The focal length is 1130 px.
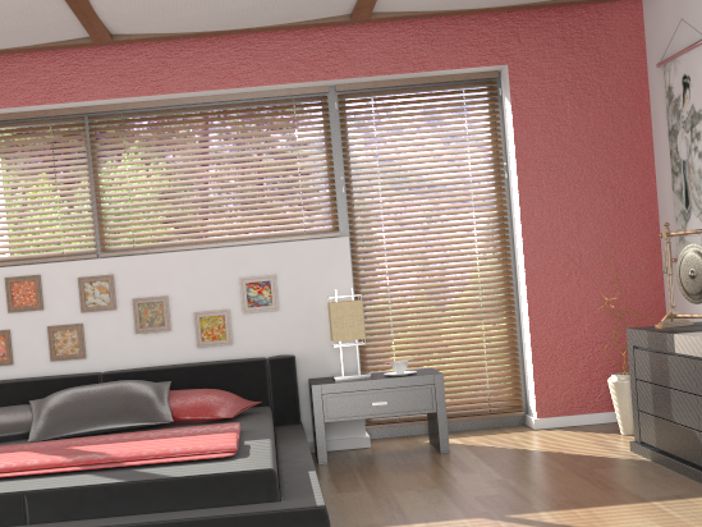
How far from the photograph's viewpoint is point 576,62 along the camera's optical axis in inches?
262

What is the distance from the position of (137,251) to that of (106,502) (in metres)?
2.75

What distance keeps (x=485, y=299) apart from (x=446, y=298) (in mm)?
229

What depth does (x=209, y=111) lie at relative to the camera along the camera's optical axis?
22.0 ft

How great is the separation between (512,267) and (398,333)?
77 cm

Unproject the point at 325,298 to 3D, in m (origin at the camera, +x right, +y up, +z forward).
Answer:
(-0.15, -0.20, 6.41)

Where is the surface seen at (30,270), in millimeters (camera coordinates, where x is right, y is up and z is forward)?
(-1804, -38, 6285)

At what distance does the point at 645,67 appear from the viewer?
21.9 feet

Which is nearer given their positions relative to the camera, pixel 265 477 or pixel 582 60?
pixel 265 477

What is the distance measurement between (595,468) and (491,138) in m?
2.29

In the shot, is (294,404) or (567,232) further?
(567,232)

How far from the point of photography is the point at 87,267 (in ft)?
20.7

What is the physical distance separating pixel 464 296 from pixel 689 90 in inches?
66.4

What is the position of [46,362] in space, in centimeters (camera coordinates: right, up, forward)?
(-172, -56, 629)

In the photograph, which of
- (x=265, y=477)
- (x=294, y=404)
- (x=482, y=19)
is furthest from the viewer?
(x=482, y=19)

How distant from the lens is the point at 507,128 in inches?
266

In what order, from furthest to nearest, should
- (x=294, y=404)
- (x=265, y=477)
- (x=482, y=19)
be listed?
1. (x=482, y=19)
2. (x=294, y=404)
3. (x=265, y=477)

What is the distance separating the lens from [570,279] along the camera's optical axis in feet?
21.7

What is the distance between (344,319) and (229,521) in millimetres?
2314

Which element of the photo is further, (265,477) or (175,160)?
(175,160)

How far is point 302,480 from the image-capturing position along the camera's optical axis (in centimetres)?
448

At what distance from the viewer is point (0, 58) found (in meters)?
6.39

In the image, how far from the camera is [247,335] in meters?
6.38
